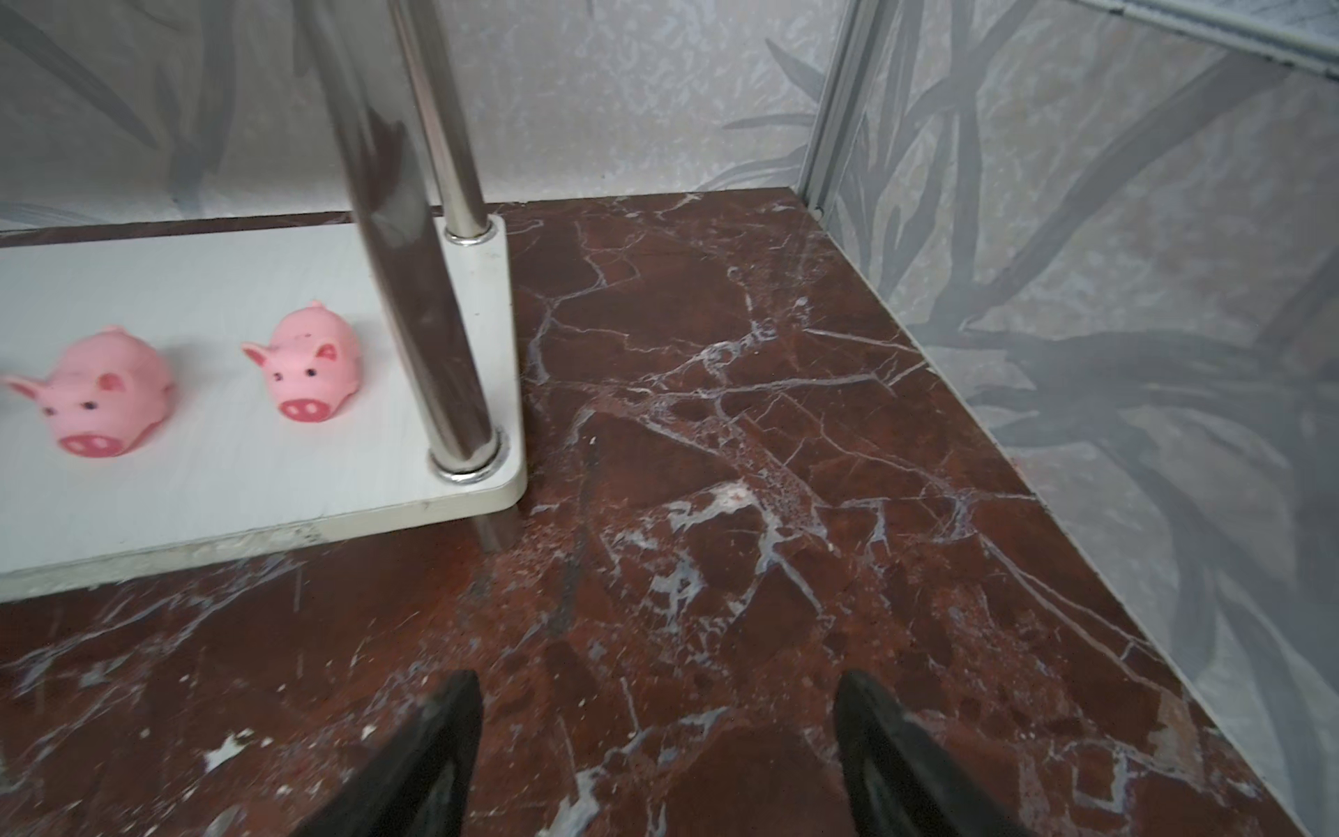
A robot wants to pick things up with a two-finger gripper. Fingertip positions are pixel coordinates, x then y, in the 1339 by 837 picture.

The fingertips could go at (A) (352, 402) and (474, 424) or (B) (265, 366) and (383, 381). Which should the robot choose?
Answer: B

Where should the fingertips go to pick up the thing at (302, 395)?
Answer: [[238, 365], [408, 384]]

